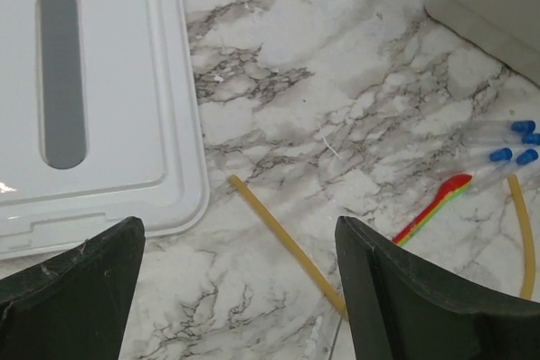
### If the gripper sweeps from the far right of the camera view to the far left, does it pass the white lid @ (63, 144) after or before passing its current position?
after

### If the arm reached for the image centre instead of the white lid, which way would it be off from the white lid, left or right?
right

